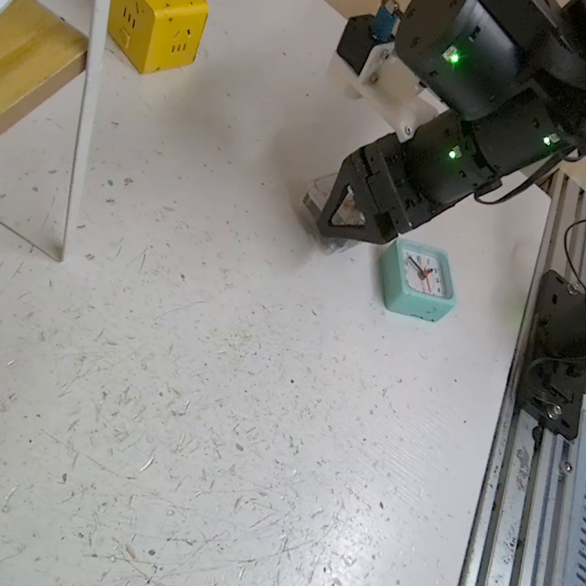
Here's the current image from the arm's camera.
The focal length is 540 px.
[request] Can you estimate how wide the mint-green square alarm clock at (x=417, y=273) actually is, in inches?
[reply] 2.8
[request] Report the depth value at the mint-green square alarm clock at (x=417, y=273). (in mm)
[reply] 490
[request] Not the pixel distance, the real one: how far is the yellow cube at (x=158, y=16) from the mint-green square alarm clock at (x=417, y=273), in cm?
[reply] 29.5
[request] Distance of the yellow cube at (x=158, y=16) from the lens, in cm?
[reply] 43.9
